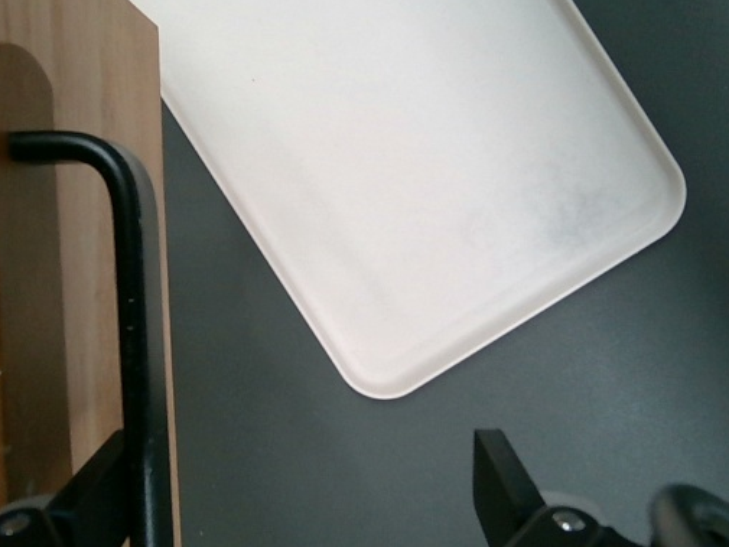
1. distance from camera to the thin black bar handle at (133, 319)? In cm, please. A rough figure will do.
12 centimeters
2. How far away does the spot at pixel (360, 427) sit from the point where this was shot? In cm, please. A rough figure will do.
41 centimeters
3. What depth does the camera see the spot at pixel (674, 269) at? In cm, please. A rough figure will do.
39 centimeters
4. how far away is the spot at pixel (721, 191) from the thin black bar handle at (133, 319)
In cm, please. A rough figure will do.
40 centimeters
